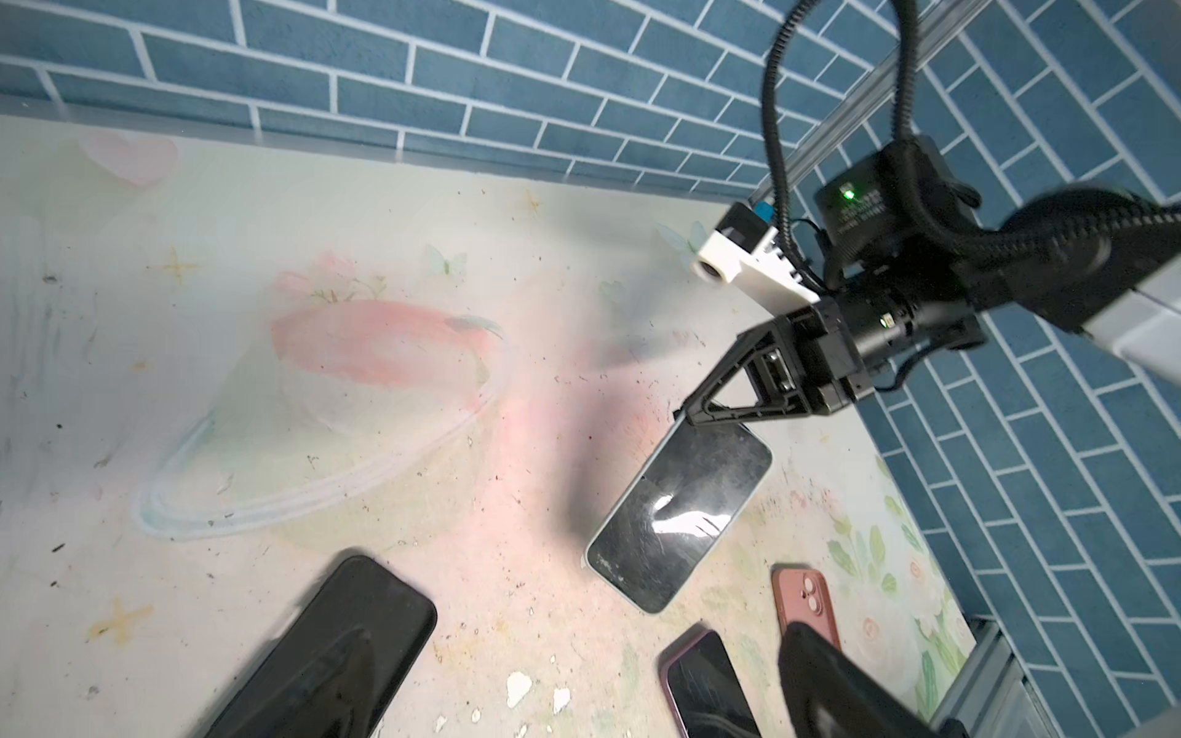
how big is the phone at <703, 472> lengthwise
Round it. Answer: 14 centimeters
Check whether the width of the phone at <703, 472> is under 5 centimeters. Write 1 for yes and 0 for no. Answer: 0
